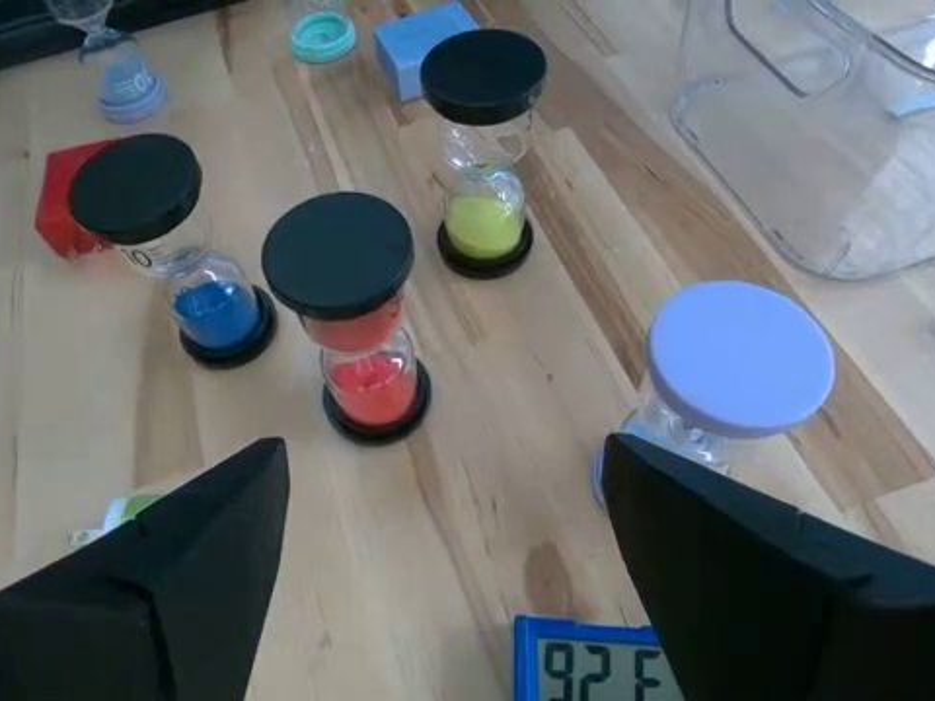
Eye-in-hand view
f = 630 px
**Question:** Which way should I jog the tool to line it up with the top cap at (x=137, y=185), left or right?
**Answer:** left

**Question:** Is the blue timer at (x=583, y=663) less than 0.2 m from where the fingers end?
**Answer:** yes

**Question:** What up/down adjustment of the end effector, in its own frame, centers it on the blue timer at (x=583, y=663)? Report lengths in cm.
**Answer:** down: 11.0 cm

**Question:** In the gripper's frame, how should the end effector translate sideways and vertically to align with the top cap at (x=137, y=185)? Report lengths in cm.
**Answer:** left: 10.0 cm, up: 3.3 cm

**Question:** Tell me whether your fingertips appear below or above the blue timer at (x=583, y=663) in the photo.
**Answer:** above

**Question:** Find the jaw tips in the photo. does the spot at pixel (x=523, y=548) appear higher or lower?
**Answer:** lower

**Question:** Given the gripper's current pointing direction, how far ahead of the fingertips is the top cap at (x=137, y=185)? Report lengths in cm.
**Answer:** about 12.5 cm

